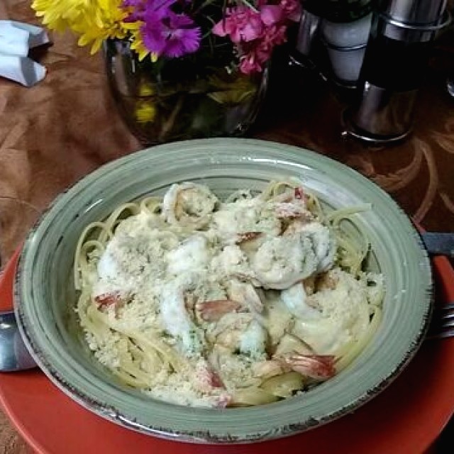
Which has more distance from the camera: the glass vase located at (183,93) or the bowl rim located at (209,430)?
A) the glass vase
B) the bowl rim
A

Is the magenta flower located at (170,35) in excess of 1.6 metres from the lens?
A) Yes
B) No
B

